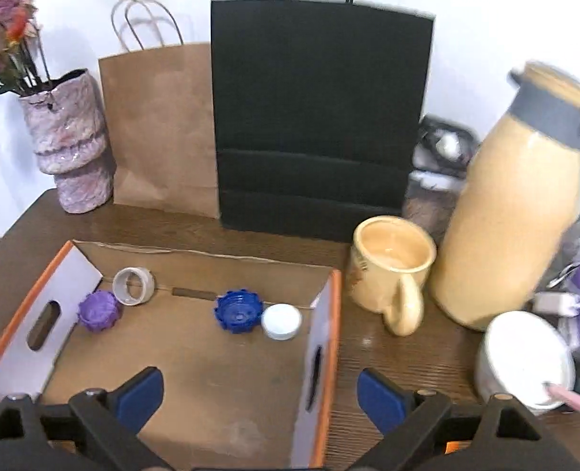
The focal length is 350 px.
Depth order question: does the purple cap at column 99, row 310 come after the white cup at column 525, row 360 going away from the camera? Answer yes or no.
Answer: Yes
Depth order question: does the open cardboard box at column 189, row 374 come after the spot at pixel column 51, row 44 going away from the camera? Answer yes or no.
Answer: No
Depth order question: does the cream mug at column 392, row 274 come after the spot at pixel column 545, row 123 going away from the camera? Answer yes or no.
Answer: Yes
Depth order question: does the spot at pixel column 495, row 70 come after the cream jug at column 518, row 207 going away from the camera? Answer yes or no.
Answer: Yes
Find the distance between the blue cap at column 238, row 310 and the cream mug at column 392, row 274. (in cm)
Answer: Around 17.2 cm
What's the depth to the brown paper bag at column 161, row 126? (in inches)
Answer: Around 19.2 in
